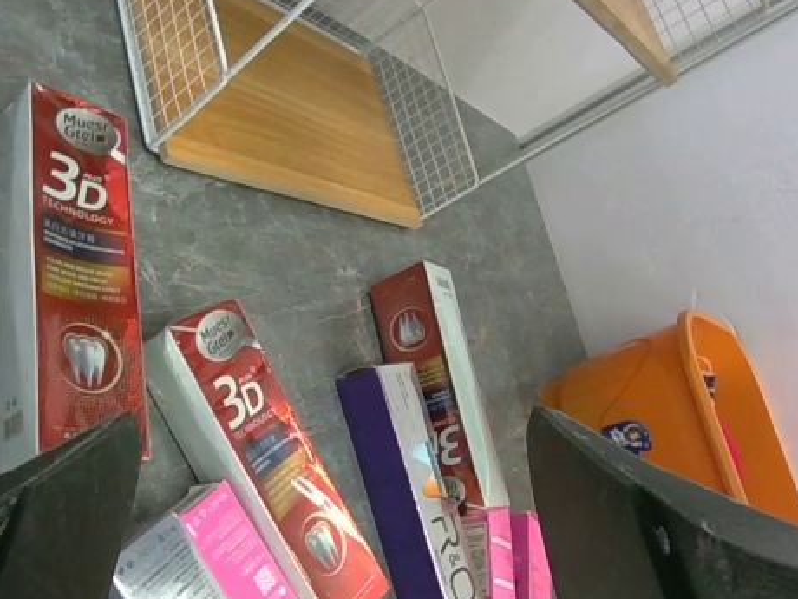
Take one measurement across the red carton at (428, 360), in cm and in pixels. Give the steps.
Physical span ≈ 18.3 cm
Edge pixels: (405, 269), (465, 501)
Apparent span = √((465 - 405)² + (501 - 269)²) = 240 px
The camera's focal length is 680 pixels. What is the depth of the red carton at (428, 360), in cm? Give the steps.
Depth = focal length · physical span / apparent span = 680 · 18.3 / 240 = 51.9 cm
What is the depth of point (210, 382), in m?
0.361
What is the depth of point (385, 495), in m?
0.469
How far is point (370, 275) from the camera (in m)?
0.580
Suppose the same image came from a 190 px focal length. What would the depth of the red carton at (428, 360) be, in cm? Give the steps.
Depth = focal length · physical span / apparent span = 190 · 18.3 / 240 = 14.5 cm
